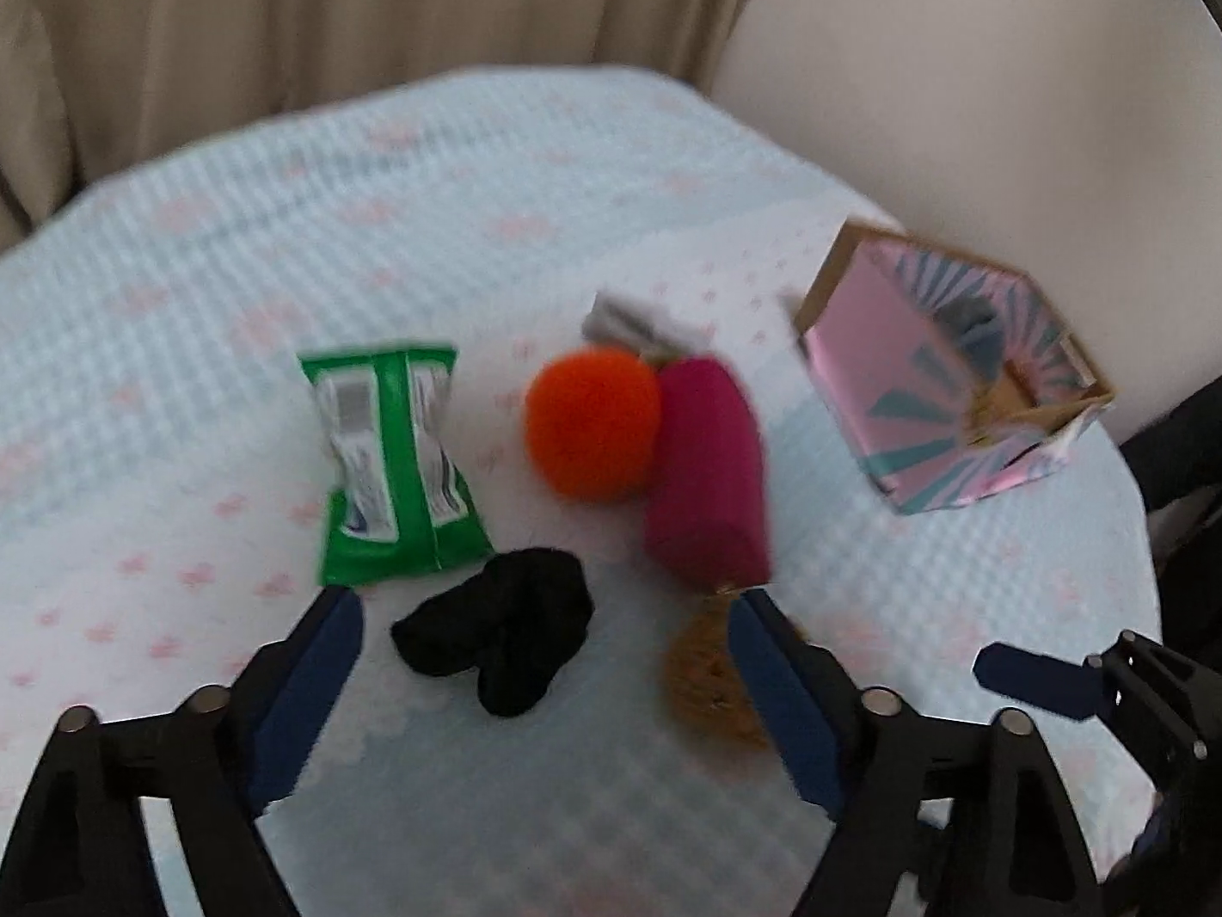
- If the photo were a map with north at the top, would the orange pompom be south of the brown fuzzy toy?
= no
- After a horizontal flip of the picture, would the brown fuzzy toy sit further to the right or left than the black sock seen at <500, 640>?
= left
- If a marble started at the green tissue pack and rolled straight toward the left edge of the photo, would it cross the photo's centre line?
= no
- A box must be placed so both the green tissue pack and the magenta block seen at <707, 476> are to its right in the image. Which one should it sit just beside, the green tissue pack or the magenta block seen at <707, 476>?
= the green tissue pack
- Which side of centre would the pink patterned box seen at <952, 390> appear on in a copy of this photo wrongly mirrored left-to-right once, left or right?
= left
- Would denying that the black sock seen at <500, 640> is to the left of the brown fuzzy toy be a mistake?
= yes
